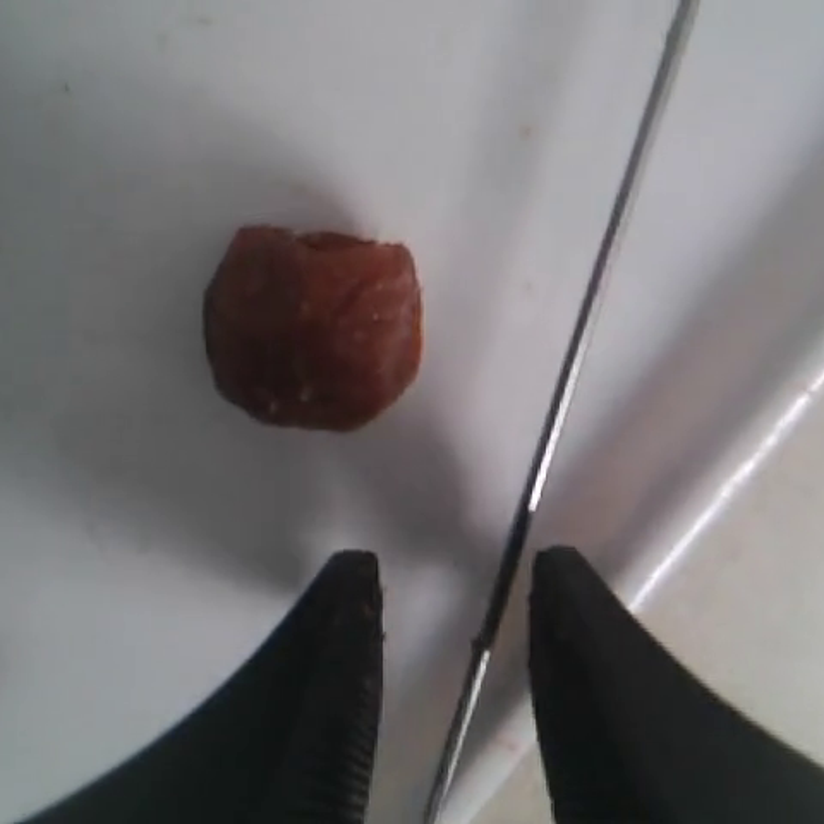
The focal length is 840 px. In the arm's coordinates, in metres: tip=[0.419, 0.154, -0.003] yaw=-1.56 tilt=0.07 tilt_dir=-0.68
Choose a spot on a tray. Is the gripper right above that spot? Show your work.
Tray: at (115, 533)
Spot straight below the gripper: (456, 578)
Gap right in the picture ≈ -0.050 m
Gap up in the picture ≈ 0.009 m
Picture right, in the arm's axes = (cos(yaw), sin(yaw)) = (cos(-1.56), sin(-1.56)) = (0.011, -1.000)
Picture up, in the arm's axes = (-sin(yaw), cos(yaw)) = (1.000, 0.011)
Move = gap right * picture right + gap up * picture up = -0.050 * (0.011, -1.000) + 0.009 * (1.000, 0.011) = (0.008, 0.050) m
Target = tip + move = (0.419, 0.154) + (0.008, 0.050) = (0.427, 0.204) m
Length of the move = sqrt(0.008^2 + 0.050^2) = 0.051 m
Lined up (within 0.02 m)? 0.051 >= 0.02, so no
